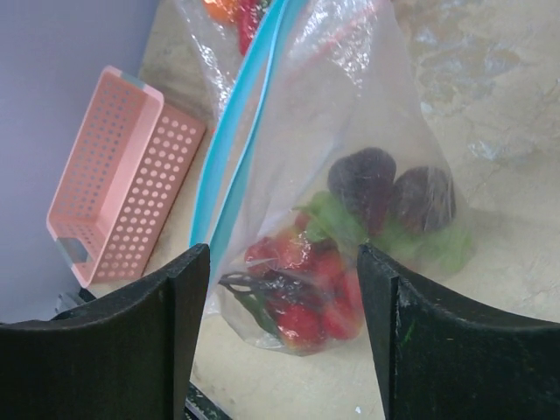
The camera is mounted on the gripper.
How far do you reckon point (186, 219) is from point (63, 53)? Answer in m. Roughly 0.385 meters.
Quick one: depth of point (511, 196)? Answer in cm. Roughly 27.5 centimeters.
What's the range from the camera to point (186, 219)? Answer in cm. Roughly 50.4 centimeters.
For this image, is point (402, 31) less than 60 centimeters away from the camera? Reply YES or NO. YES.
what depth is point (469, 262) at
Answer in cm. Roughly 28.5 centimeters.
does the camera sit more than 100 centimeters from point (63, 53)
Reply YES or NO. NO.
